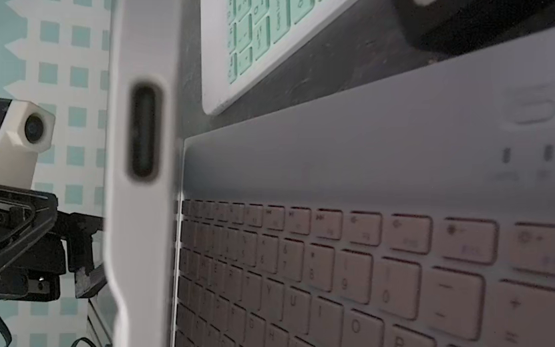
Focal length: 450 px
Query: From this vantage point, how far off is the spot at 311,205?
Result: 18.2 centimetres
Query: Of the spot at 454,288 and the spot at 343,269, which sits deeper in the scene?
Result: the spot at 343,269
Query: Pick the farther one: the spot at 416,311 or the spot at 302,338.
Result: the spot at 302,338
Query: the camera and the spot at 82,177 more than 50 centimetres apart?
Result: yes
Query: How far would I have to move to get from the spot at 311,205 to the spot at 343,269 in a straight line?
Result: 3.0 centimetres
